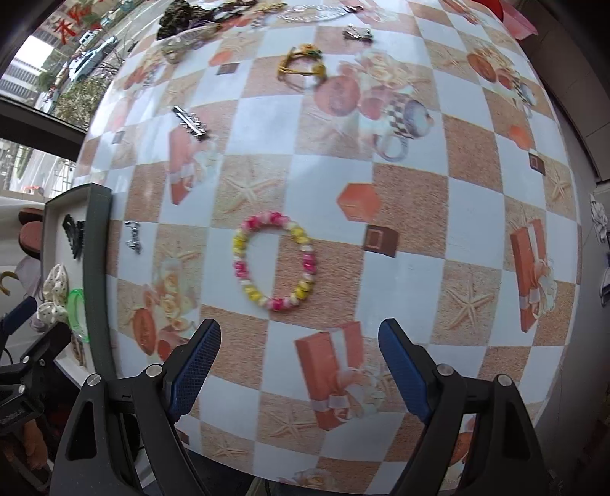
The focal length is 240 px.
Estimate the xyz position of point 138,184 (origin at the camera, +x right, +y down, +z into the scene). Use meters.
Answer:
(-0.180, -0.086, 0.209)

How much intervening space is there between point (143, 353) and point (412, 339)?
0.880 feet

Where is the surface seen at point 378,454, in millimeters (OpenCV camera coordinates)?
(77, 187, 157)

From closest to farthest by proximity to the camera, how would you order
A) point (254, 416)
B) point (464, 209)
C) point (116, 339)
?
point (464, 209)
point (254, 416)
point (116, 339)

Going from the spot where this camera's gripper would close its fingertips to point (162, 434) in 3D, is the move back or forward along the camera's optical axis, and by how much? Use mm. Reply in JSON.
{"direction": "back", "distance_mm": 88}

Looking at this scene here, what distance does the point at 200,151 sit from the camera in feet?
0.637

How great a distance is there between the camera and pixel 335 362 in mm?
169

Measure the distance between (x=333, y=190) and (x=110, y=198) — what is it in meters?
0.265

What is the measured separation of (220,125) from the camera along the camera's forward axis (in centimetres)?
19.1

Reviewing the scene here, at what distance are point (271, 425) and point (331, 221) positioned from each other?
0.620 ft

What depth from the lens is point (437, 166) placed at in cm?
15.5

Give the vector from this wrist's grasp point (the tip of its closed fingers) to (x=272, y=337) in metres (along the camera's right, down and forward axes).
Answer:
(-0.022, 0.025, 0.049)

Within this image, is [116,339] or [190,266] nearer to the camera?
[190,266]

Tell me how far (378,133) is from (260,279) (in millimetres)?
153

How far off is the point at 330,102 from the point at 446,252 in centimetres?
15.9

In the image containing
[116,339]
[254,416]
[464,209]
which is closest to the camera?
[464,209]

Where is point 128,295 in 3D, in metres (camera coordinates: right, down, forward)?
(-0.190, 0.040, 0.209)

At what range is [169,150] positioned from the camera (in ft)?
0.663

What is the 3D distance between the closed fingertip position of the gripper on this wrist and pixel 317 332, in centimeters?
4.8

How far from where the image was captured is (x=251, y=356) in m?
0.181

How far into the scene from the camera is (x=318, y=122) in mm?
174

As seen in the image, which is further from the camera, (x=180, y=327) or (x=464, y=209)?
(x=180, y=327)

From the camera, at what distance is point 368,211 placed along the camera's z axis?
16.6 centimetres

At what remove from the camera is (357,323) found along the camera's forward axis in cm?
16.7

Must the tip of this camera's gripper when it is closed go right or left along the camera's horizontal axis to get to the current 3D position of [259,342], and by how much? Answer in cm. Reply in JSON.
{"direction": "left", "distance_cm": 3.3}

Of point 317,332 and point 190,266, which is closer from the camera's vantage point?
point 317,332

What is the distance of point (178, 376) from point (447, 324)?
0.592 ft
